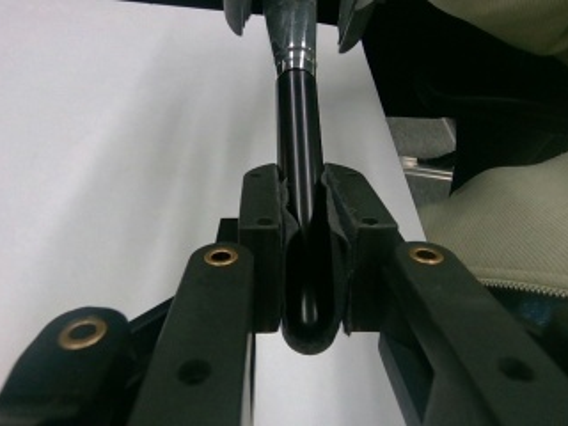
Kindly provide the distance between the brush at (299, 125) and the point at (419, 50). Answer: Approximately 38 cm
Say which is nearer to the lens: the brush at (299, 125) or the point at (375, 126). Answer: The brush at (299, 125)
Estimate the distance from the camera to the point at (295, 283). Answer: Approximately 10 cm
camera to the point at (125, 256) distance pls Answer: Approximately 19 cm
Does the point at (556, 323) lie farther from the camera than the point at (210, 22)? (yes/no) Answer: No
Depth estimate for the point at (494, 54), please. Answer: Approximately 40 cm
